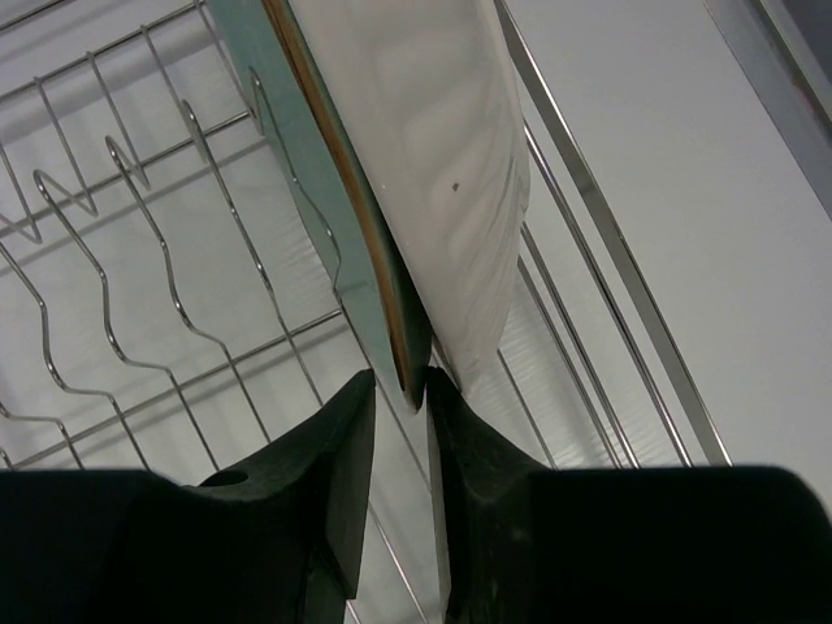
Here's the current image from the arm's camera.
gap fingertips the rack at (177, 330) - 17.7 centimeters
